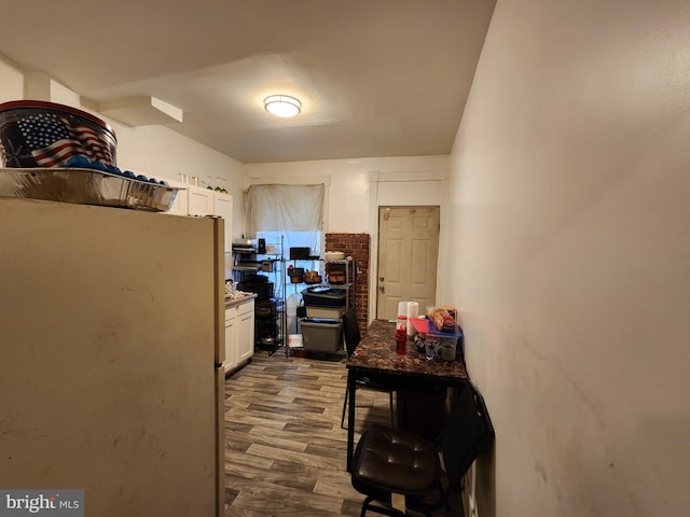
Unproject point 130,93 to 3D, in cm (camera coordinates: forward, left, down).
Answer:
(228, 170, -131)

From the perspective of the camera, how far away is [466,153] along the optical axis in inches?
89.2

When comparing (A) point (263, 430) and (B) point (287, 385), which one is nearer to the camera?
(A) point (263, 430)

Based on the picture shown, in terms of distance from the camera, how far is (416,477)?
1396 mm

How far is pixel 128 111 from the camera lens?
2.42 metres

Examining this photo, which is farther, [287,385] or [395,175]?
[395,175]

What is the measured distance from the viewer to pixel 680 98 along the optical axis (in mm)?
366

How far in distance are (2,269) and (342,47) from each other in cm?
189

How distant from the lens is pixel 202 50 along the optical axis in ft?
5.84

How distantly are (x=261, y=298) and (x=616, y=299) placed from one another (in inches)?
157

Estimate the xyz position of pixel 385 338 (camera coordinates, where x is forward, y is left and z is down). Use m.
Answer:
(2.37, -0.33, 0.66)

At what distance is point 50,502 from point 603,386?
1106 millimetres

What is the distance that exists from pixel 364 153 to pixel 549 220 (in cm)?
344

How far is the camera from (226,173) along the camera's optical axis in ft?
13.5

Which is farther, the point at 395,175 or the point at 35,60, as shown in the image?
the point at 395,175

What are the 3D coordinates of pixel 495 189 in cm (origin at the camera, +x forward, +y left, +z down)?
(130, -68, -31)

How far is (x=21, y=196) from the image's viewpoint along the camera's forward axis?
73cm

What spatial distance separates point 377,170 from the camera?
4.04m

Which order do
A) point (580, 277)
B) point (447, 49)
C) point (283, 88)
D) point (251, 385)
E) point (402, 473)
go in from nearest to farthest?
point (580, 277), point (402, 473), point (447, 49), point (283, 88), point (251, 385)

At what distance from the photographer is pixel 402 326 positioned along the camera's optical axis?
209cm

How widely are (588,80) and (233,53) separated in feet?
6.40

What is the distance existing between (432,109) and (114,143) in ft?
7.87

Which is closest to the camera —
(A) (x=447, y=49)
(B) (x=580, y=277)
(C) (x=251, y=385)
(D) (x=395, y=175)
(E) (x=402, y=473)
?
(B) (x=580, y=277)
